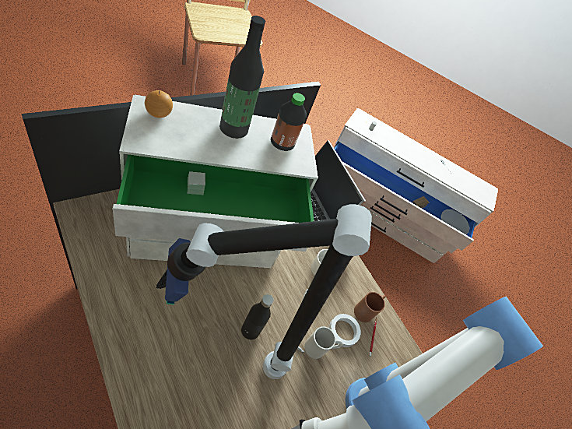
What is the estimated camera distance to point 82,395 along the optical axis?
1.593 m

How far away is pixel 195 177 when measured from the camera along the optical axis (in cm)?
102.1

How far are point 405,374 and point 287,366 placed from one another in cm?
31.0

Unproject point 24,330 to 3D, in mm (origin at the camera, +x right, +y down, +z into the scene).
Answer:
(-1074, 476, 1671)

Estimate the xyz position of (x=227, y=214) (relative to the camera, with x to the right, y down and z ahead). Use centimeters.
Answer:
(-15.0, 0.0, 103.1)

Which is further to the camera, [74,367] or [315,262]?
[74,367]

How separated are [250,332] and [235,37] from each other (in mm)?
1971

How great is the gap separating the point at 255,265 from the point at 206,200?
1.305 ft

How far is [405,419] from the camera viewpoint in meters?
0.664

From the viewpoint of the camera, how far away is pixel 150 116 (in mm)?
998

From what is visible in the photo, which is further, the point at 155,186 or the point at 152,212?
the point at 155,186

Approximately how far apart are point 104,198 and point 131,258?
0.856ft

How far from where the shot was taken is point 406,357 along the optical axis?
52.70 inches

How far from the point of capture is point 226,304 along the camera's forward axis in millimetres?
1279

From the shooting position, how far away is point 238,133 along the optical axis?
1.022 metres

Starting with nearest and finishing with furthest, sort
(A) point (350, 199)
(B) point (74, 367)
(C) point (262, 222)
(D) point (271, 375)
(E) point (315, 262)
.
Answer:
(C) point (262, 222), (D) point (271, 375), (E) point (315, 262), (A) point (350, 199), (B) point (74, 367)

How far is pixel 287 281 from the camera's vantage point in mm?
1386
